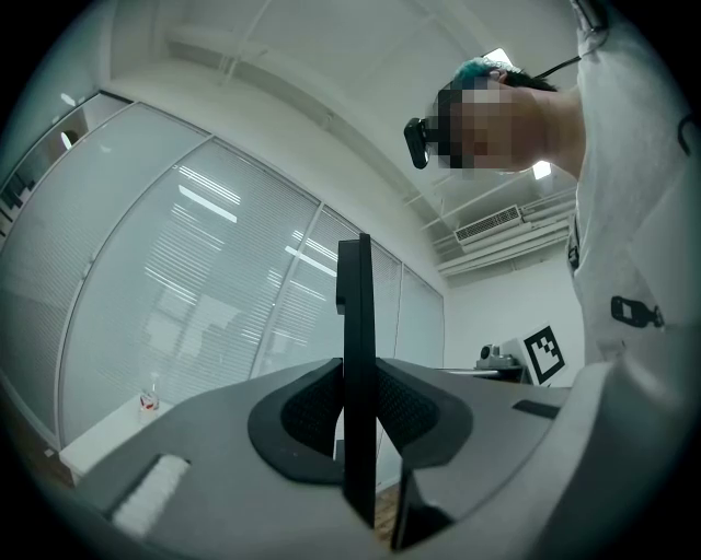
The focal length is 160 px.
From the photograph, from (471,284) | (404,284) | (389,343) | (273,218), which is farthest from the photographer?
(471,284)

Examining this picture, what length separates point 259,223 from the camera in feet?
3.155

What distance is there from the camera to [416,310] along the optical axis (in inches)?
68.01

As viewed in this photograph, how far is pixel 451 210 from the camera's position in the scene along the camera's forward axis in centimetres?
206.6

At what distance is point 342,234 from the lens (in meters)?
1.377

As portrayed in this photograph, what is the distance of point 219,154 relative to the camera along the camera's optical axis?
0.845 metres

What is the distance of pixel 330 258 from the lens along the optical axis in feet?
4.054

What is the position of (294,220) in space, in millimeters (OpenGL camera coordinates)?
(-421, 426, -1129)

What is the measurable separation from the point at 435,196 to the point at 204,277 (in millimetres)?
2551

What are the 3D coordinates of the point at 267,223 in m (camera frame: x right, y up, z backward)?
(-0.560, 0.368, -1.000)

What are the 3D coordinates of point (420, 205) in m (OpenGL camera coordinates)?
(1.024, 1.116, -2.271)

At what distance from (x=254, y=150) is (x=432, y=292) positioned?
244.0 centimetres

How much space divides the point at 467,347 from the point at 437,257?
1405 millimetres

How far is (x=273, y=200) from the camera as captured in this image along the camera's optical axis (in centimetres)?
106.3

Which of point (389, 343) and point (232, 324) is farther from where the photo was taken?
point (389, 343)

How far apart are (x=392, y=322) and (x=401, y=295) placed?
1.034ft

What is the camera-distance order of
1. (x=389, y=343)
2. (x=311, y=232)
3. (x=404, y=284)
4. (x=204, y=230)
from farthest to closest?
(x=404, y=284)
(x=389, y=343)
(x=311, y=232)
(x=204, y=230)

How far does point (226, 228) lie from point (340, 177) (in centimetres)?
120.8

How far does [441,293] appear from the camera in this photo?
2.217m

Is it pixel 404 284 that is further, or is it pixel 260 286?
pixel 404 284

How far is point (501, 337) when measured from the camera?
4.997ft

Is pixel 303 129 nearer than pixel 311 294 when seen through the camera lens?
No

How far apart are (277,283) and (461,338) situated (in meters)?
2.211
